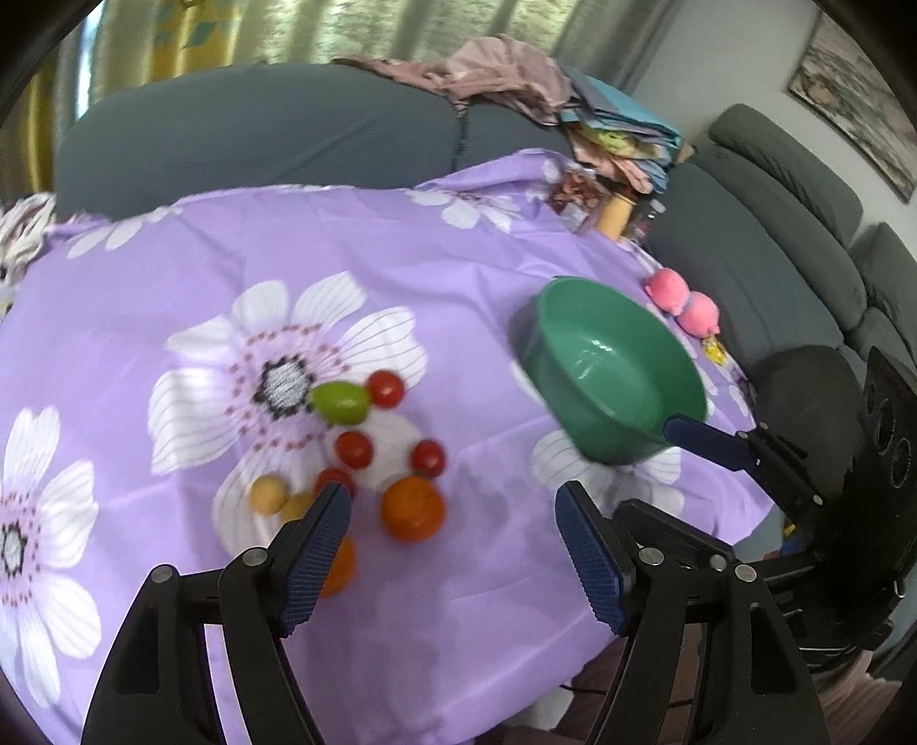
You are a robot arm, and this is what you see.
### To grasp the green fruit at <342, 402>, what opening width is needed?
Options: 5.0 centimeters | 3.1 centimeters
3.1 centimeters

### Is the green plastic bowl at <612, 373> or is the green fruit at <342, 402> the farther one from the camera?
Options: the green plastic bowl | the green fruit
the green plastic bowl

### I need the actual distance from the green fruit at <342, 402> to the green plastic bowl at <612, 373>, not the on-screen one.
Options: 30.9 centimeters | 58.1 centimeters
30.9 centimeters

